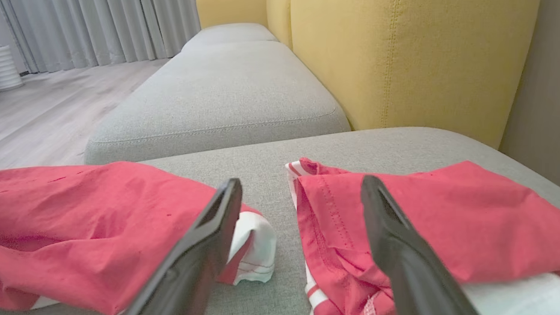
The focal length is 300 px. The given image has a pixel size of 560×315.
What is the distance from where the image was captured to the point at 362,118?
62.8 cm

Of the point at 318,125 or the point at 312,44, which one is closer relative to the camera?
the point at 318,125

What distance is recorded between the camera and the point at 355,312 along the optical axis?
158 mm

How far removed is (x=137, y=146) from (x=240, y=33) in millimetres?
1468

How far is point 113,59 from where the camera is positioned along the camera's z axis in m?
3.35

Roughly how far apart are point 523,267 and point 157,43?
375.0 centimetres

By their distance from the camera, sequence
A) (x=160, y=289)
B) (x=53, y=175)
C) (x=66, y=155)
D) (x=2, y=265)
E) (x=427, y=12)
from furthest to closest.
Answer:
(x=66, y=155) > (x=427, y=12) > (x=53, y=175) > (x=2, y=265) > (x=160, y=289)

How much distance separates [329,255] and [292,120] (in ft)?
1.44

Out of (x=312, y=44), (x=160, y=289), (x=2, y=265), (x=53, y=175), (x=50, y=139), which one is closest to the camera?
(x=160, y=289)

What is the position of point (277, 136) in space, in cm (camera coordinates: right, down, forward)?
(-0.4, -4.3, 60.4)

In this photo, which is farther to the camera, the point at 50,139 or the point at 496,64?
the point at 50,139

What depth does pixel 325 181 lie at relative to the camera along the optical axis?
0.693 ft

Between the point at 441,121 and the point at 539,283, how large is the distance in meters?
0.44

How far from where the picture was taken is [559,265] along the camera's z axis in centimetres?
18.0

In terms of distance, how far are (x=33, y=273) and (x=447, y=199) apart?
28.7cm

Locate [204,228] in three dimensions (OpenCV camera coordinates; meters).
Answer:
(-0.021, 0.020, 0.083)

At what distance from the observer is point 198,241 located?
0.258 ft

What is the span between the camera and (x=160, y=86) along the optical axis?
2.581 feet

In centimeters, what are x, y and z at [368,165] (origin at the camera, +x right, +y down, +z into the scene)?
(10.4, 1.0, 34.2)

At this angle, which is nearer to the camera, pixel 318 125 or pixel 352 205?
pixel 352 205

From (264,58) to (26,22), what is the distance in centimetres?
344.2

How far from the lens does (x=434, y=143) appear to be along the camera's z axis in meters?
0.40

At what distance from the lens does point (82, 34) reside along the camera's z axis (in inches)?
126.58
